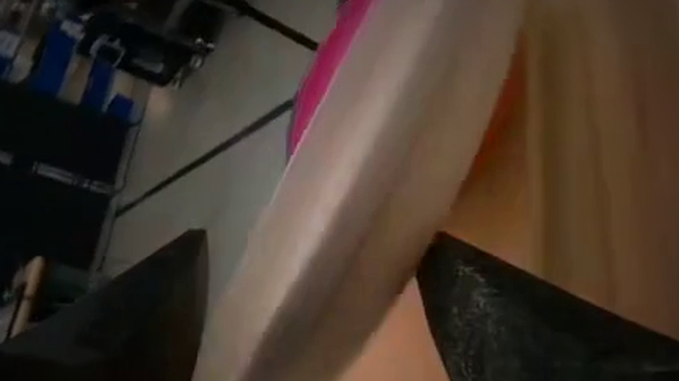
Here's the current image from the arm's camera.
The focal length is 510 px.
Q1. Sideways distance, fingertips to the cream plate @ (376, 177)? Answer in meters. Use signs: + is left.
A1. -0.008

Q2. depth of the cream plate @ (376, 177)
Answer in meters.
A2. 0.095

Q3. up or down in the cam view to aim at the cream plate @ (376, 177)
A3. up

